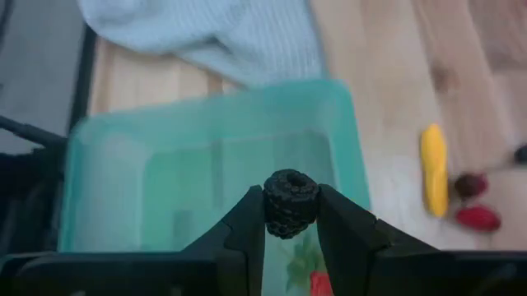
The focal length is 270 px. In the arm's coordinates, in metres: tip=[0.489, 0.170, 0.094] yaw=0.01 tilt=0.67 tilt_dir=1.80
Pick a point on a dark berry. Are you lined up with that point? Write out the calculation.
Dark berry: pixel (290, 196)
Where the gripper would land if lowered vertically: (289, 195)
Offset right in the image ≈ 0.001 m
Offset up in the image ≈ -0.003 m
Image right, in the arm's axes = (cos(yaw), sin(yaw)) = (cos(0.01), sin(0.01)) = (1.000, 0.010)
Image up, in the arm's axes = (-sin(yaw), cos(yaw)) = (-0.010, 1.000)
Move = offset right × image right + offset up × image up = 0.001 × (1.000, 0.010) + (-0.003) × (-0.010, 1.000) = (0.001, -0.003) m
Target = tip + move = (0.489, 0.170) + (0.001, -0.003) = (0.490, 0.167) m
Length of the move = √(0.001² + (-0.003)²) = 0.003 m
Lined up (within 0.02 m)? 0.003 < 0.02, so yes
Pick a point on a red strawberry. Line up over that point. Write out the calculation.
Red strawberry: pixel (319, 282)
Where the gripper would land if lowered vertically: (289, 195)
Offset right in the image ≈ 0.011 m
Offset up in the image ≈ -0.046 m
Image right, in the arm's axes = (cos(yaw), sin(yaw)) = (cos(0.01), sin(0.01)) = (1.000, 0.010)
Image up, in the arm's axes = (-sin(yaw), cos(yaw)) = (-0.010, 1.000)
Move = offset right × image right + offset up × image up = 0.011 × (1.000, 0.010) + (-0.046) × (-0.010, 1.000) = (0.011, -0.046) m
Target = tip + move = (0.489, 0.170) + (0.011, -0.046) = (0.500, 0.124) m
Length of the move = √(0.011² + (-0.046)²) = 0.047 m
Lined up already (within 0.02 m)? 0.047 ≥ 0.02, so no
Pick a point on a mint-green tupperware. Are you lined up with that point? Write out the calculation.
Mint-green tupperware: pixel (190, 173)
Where the gripper would land if lowered vertically: (289, 195)
Offset right in the image ≈ -0.094 m
Offset up in the image ≈ 0.033 m
Image right, in the arm's axes = (cos(yaw), sin(yaw)) = (cos(0.01), sin(0.01)) = (1.000, 0.010)
Image up, in the arm's axes = (-sin(yaw), cos(yaw)) = (-0.010, 1.000)
Move = offset right × image right + offset up × image up = -0.094 × (1.000, 0.010) + 0.033 × (-0.010, 1.000) = (-0.094, 0.032) m
Target = tip + move = (0.489, 0.170) + (-0.094, 0.032) = (0.395, 0.202) m
Length of the move = √((-0.094)² + 0.032²) = 0.099 m
Lined up (within 0.02 m)? 0.099 ≥ 0.02, so no
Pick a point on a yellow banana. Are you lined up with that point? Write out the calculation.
Yellow banana: pixel (434, 168)
Where the gripper would land if lowered vertically: (289, 195)
Offset right in the image ≈ 0.095 m
Offset up in the image ≈ 0.028 m
Image right, in the arm's axes = (cos(yaw), sin(yaw)) = (cos(0.01), sin(0.01)) = (1.000, 0.010)
Image up, in the arm's axes = (-sin(yaw), cos(yaw)) = (-0.010, 1.000)
Move = offset right × image right + offset up × image up = 0.095 × (1.000, 0.010) + 0.028 × (-0.010, 1.000) = (0.095, 0.029) m
Target = tip + move = (0.489, 0.170) + (0.095, 0.029) = (0.584, 0.199) m
Length of the move = √(0.095² + 0.029²) = 0.099 m
Lined up (within 0.02 m)? 0.099 ≥ 0.02, so no
